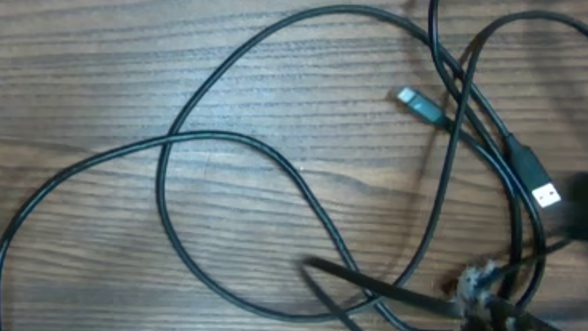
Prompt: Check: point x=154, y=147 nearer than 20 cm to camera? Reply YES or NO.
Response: NO.

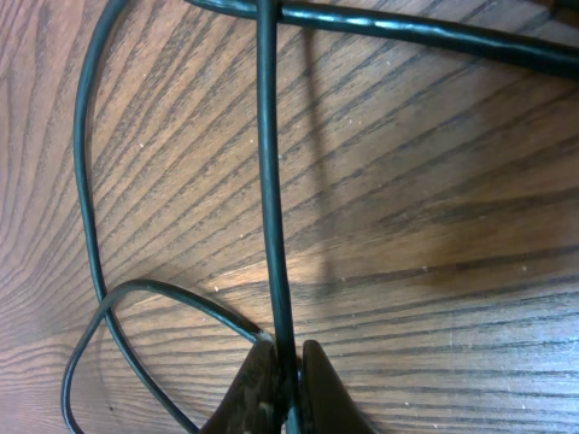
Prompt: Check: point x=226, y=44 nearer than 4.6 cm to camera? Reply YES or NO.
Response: NO.

